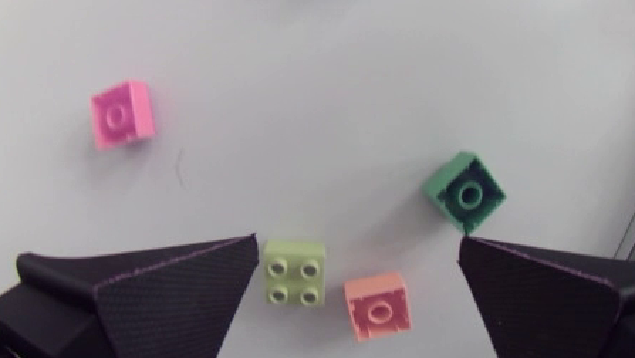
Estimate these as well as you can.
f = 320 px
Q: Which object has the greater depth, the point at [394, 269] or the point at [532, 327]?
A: point at [394, 269]
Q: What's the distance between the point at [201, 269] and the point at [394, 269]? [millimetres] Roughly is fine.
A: 126
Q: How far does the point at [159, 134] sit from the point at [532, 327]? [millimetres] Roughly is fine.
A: 189
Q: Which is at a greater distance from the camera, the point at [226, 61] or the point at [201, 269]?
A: point at [226, 61]
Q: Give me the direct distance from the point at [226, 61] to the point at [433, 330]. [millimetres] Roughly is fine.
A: 204
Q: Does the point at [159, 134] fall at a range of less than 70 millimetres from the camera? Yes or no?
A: No.
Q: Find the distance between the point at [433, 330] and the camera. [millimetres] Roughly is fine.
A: 184
